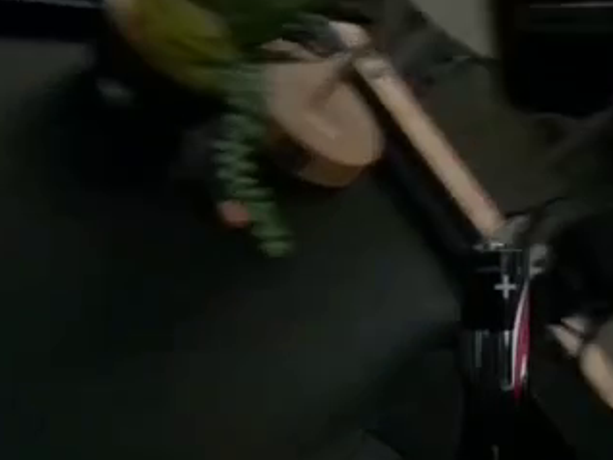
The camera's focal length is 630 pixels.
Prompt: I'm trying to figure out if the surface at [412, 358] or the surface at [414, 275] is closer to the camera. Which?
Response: The surface at [412, 358].

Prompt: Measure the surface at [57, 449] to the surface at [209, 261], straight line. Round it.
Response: About 15 centimetres.

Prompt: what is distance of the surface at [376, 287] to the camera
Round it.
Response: About 50 centimetres.

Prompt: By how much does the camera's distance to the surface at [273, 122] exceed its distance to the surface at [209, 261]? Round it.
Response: About 9 centimetres.

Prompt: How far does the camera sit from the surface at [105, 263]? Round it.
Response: About 36 centimetres.

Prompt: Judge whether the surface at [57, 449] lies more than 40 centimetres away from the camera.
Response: No.

